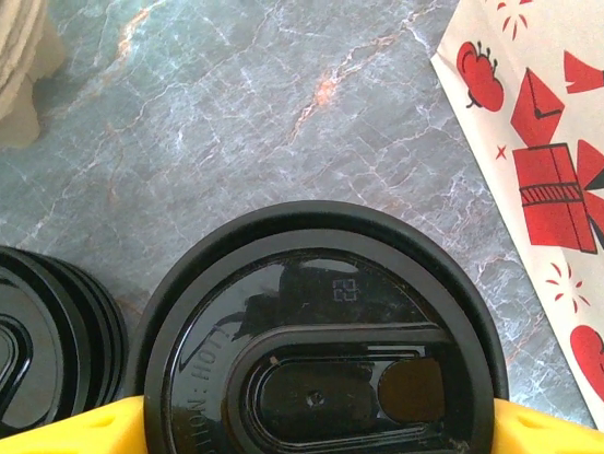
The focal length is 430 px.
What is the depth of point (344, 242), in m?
0.093
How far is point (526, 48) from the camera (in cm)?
16.1
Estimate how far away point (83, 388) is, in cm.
15.2
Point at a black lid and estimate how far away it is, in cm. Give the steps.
Pixel: (326, 363)
Opposite edges: (134, 363), (502, 363)
Size in the image = 502 - 134 = 368 px
Real size ≈ 7.9 cm
Distance from the camera = focal length × real size / size in the image = 430 × 7.9 / 368 = 9.2 cm
